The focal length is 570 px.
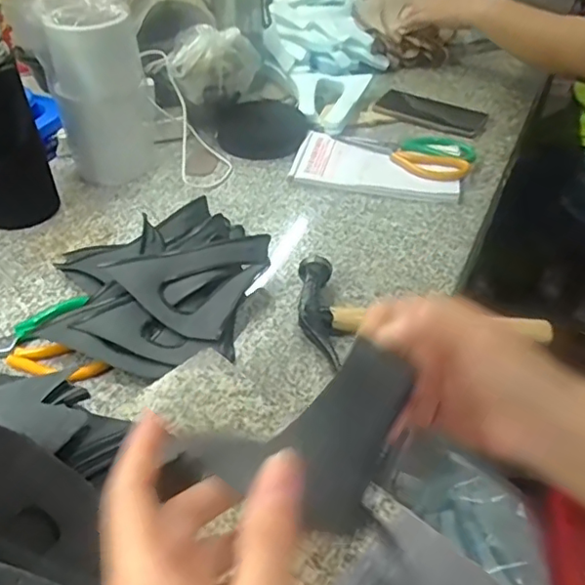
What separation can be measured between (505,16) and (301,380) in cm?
71.9

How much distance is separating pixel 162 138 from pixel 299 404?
50.8 centimetres

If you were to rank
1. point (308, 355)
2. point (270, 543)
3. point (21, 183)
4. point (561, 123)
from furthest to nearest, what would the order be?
point (561, 123), point (21, 183), point (308, 355), point (270, 543)

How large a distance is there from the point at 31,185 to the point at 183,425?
406 mm

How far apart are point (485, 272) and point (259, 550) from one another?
4.854ft

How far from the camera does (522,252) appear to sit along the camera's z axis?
1478 mm

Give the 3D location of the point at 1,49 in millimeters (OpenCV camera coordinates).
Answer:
(-308, -257, 598)

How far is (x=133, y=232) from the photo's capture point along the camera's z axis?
66.7 cm

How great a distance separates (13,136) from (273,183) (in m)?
0.313

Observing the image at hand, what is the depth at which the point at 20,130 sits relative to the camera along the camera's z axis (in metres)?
0.630

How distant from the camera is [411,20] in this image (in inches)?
40.13

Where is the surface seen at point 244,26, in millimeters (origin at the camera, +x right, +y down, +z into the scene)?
(-81, -446, 963)

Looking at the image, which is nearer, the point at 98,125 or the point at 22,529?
the point at 22,529

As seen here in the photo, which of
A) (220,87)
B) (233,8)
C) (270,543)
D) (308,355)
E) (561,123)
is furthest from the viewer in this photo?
(561,123)

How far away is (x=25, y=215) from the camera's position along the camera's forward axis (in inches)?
26.67

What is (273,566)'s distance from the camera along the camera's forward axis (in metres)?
0.203

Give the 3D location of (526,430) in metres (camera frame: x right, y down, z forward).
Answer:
(0.126, 0.074, 0.309)

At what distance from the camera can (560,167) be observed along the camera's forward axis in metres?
1.084

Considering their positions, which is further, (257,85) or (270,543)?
(257,85)

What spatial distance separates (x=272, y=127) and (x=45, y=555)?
666 millimetres

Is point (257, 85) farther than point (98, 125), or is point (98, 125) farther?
point (257, 85)

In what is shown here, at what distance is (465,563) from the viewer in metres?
0.348

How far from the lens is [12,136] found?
0.628m
